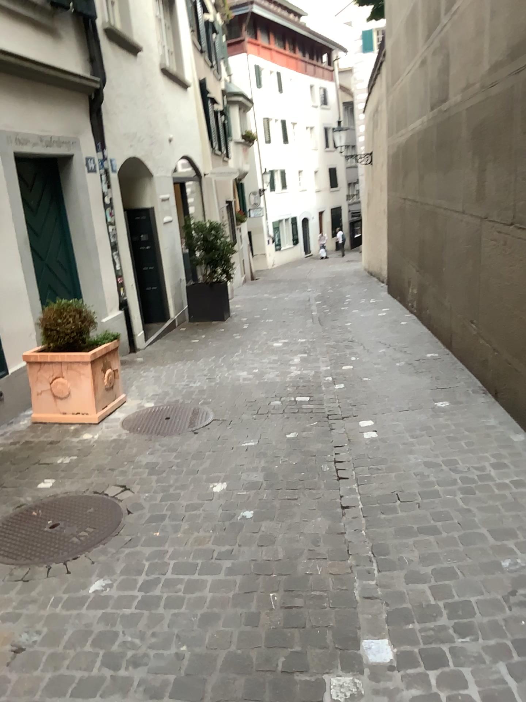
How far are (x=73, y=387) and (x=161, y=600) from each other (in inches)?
98.9

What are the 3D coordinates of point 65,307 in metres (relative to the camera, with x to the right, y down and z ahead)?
(-1.54, -0.32, 4.52)

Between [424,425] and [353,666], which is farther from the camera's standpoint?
[424,425]

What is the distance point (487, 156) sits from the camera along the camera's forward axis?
4.05m

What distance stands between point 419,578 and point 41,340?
341cm

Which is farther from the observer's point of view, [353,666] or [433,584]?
[433,584]

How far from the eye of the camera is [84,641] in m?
2.13

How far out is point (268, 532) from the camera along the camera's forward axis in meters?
2.77

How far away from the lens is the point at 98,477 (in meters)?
3.52

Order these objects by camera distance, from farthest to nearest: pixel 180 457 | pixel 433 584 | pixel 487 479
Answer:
pixel 180 457, pixel 487 479, pixel 433 584

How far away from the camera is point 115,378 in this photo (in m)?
4.94

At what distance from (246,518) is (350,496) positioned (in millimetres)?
569

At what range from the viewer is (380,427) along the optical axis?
3951mm

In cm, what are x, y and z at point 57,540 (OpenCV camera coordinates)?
(-100, 93, 284)

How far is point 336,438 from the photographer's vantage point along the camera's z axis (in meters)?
3.85

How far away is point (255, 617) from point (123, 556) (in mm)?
762

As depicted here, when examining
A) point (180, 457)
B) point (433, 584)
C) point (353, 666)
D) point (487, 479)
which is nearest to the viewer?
point (353, 666)

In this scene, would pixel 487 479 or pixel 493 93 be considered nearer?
pixel 487 479

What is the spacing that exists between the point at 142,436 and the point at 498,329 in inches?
103

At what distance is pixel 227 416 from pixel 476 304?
2.12 m

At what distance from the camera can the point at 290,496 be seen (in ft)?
10.2

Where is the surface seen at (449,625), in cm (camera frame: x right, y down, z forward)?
(66, 98, 207)

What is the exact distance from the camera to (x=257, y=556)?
258cm
